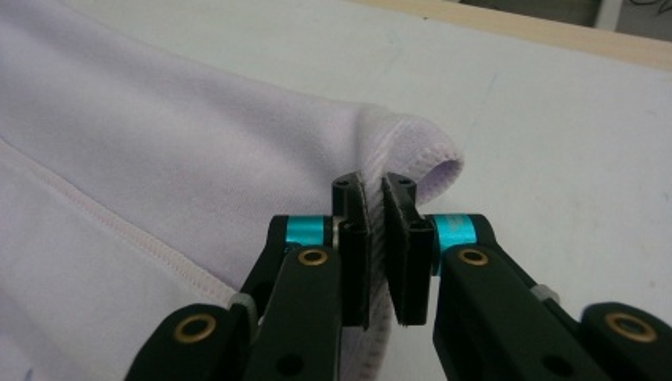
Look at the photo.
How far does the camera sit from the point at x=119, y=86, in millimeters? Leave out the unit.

192

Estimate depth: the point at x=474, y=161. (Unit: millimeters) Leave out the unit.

194

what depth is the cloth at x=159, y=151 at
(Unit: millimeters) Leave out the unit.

173

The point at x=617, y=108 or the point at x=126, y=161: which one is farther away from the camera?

point at x=617, y=108

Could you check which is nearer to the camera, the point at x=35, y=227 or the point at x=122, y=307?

point at x=122, y=307

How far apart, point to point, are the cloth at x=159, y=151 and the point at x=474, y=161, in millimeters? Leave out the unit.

169

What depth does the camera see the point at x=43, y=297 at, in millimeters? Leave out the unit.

162

